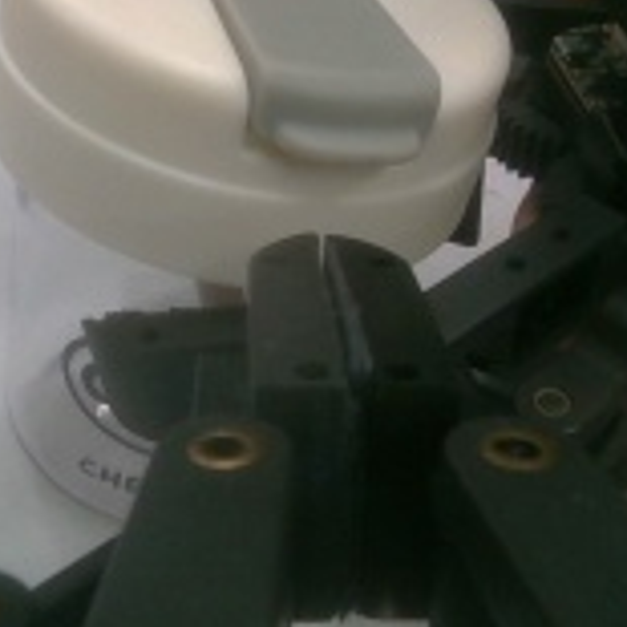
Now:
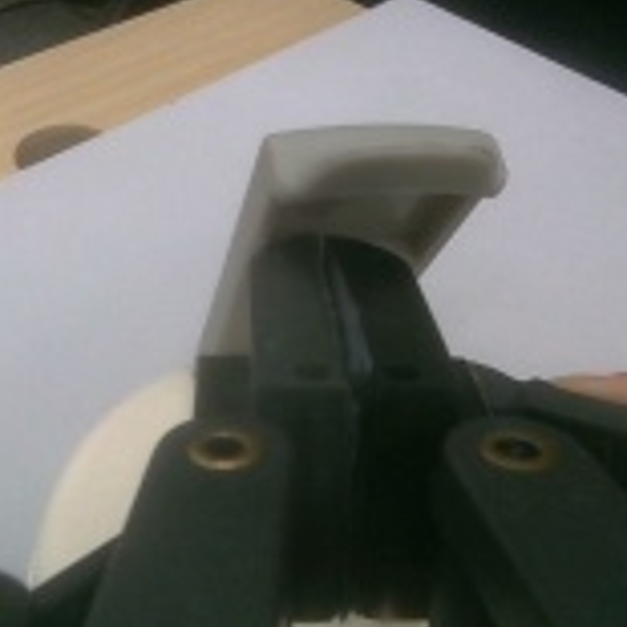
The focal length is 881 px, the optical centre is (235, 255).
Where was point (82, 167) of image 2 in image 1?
out of view
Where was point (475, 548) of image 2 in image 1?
on the gripper
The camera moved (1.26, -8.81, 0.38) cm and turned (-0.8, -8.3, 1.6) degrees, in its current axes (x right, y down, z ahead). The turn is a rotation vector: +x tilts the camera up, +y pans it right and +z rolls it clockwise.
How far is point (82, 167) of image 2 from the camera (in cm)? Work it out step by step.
In image 1: out of view, so can't triangulate
Depth by eye: about 37.6 cm
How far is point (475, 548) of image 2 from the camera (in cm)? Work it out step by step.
In image 1: it moves with the camera, so can't triangulate
Depth by eye: about 6.6 cm
